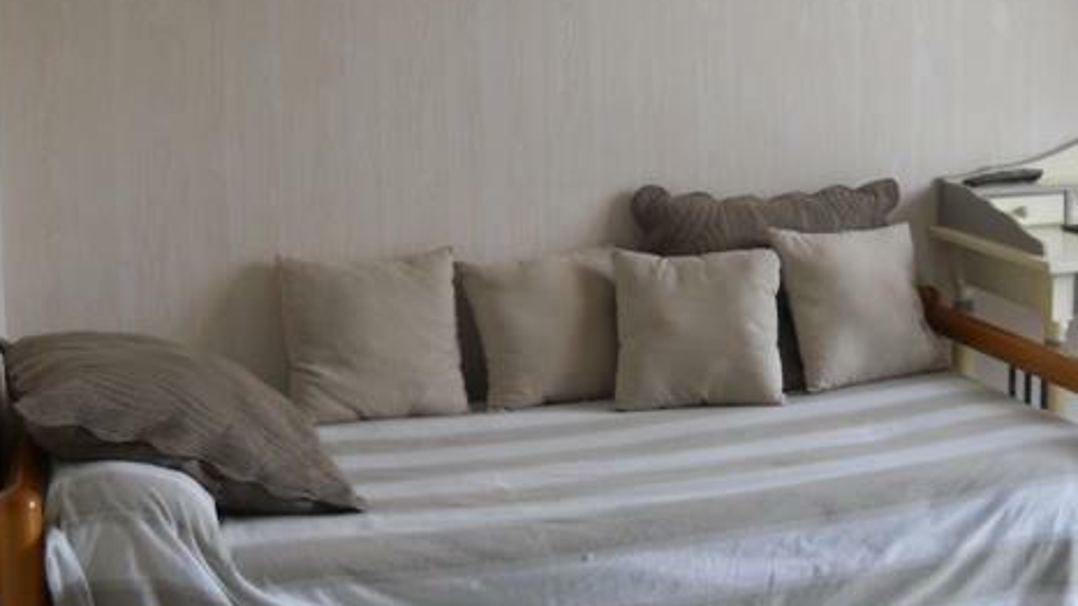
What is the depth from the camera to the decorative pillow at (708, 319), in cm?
355.0
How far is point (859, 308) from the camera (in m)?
3.655
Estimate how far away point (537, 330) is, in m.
3.515
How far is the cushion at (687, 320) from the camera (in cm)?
355.0
